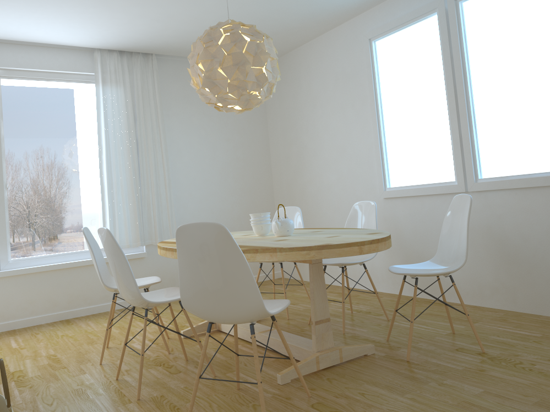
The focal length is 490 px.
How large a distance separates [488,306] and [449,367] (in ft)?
4.49

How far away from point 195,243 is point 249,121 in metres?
4.14

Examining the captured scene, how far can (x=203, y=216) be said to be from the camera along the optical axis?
222 inches

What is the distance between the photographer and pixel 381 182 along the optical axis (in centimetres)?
455

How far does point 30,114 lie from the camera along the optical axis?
4.77 m

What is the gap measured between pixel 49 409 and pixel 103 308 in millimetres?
2500

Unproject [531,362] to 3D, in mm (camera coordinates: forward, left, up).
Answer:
(2601, -1337, -817)

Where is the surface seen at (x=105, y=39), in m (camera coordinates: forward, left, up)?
(4.73, 1.68, 1.65)

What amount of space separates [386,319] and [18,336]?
10.2ft

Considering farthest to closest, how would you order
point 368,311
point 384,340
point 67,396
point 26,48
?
point 26,48 → point 368,311 → point 384,340 → point 67,396

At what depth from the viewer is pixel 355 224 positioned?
3.94m

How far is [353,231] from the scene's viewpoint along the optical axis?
310cm

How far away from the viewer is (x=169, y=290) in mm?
3062

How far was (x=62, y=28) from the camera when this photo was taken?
4.35 meters

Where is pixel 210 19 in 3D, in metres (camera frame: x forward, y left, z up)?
(4.45, 0.60, 1.74)

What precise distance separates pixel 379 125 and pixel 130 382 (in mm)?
3025

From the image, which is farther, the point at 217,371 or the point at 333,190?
the point at 333,190

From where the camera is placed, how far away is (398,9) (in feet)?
13.9

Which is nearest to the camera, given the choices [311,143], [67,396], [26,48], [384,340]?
[67,396]

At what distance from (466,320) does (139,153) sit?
3538mm

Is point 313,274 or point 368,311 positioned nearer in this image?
point 313,274

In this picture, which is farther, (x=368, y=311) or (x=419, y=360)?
(x=368, y=311)

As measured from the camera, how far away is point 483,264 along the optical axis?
150 inches
